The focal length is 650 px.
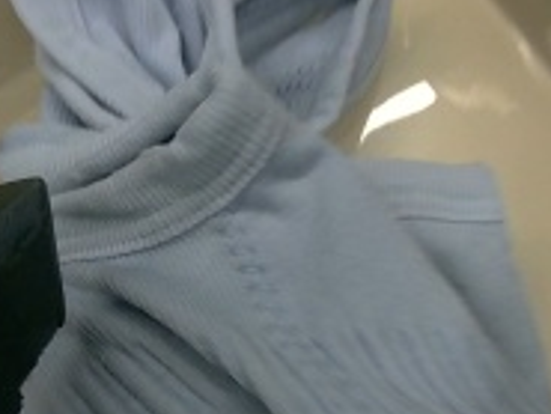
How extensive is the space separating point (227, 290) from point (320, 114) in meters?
0.063

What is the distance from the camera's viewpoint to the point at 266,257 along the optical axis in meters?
0.158

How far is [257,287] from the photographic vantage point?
0.152 m

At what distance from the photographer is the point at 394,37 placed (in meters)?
0.202

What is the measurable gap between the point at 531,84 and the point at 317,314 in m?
0.100

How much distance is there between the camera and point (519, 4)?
19.0 cm

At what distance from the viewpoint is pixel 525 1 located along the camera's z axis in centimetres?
18.6

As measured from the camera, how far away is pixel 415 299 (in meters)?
0.154

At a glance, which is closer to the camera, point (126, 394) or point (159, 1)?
point (126, 394)

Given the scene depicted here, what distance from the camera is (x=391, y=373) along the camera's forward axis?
0.141 meters

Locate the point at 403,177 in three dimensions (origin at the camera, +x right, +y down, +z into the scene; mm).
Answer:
(36, -8, 183)

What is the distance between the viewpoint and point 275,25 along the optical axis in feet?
0.633

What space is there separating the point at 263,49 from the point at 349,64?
0.026 metres

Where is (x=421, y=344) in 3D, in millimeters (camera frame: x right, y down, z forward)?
(34, 32, 146)

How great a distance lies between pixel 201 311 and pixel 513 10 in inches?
5.07

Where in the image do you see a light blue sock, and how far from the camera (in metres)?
(266, 278), 0.154 metres

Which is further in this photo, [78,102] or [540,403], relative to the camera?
[78,102]
